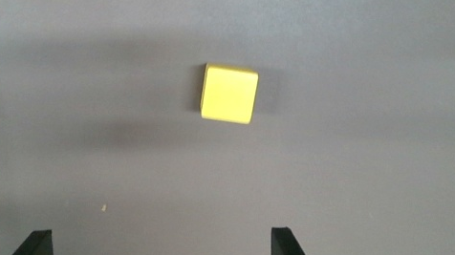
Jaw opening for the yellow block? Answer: roughly 50 millimetres
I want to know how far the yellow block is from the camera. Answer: That's 359 millimetres.
